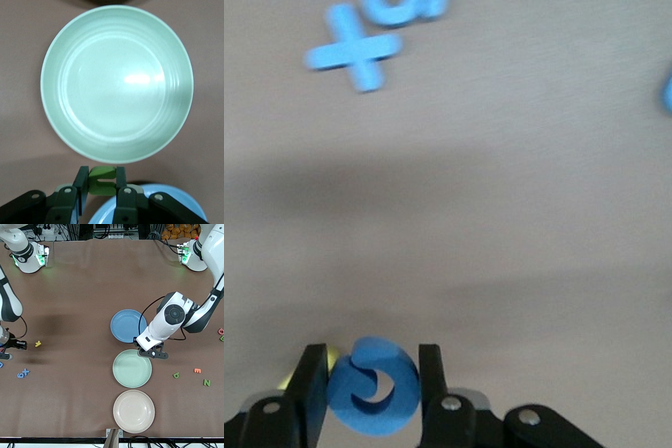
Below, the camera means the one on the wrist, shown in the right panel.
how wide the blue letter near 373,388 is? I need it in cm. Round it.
~3 centimeters

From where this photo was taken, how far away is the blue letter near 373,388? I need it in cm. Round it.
~15 centimeters

